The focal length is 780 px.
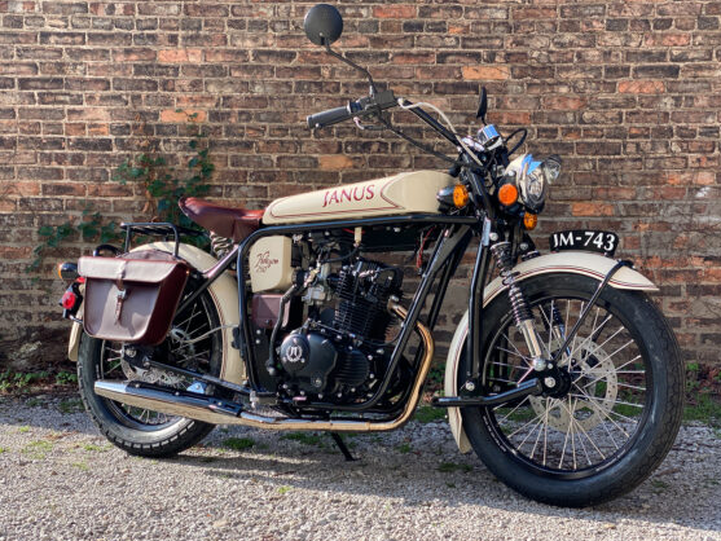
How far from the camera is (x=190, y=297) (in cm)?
340

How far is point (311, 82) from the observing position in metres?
4.48

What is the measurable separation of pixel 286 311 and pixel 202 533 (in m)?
0.96

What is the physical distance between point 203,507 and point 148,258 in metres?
1.15

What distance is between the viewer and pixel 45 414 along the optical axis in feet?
13.3

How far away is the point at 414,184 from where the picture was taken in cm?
293

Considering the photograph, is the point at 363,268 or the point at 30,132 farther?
the point at 30,132

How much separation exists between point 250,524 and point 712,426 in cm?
235

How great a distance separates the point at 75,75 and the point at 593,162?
3.03 m

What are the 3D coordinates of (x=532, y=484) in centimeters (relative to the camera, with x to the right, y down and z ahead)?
(62, 77, 282)

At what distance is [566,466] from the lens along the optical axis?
3203 mm

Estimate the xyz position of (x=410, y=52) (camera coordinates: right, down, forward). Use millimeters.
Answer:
(286, -1235, 4425)

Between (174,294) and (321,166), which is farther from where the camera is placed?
(321,166)

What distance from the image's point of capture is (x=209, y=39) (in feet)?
14.8

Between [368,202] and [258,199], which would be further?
[258,199]

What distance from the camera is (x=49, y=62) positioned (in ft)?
15.0

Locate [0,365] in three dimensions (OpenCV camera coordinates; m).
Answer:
(-2.15, 0.57, 4.69)

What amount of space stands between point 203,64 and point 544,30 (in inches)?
76.6

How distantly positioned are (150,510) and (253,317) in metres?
0.87

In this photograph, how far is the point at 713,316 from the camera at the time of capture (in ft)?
14.5

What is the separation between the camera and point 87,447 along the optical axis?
3540mm
